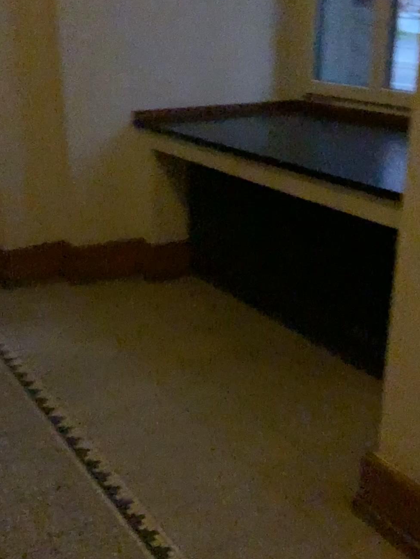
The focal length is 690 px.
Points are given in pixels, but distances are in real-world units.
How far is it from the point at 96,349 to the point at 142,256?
946 millimetres

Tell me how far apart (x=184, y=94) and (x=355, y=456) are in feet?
7.49

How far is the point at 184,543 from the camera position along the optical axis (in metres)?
2.07

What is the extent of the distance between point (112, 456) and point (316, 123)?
8.01 ft

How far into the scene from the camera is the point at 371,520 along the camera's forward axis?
2.12 m

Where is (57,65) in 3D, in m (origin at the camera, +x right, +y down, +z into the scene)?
(-0.80, -1.13, 3.60)

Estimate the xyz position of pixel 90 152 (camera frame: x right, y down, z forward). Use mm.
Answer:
(-655, -695, 3755)

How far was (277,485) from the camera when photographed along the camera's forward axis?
2.31 meters

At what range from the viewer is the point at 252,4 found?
3.84m

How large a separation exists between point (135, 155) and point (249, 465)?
205 centimetres

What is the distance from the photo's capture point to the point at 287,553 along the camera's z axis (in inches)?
80.0

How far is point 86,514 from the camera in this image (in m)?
2.17

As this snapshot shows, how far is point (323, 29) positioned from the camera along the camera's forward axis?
400cm

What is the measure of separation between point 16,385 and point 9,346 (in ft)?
1.22

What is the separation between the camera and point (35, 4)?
3482mm

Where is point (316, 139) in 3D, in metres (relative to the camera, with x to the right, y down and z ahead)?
(0.62, -0.81, 3.98)

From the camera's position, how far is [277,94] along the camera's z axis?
410 centimetres
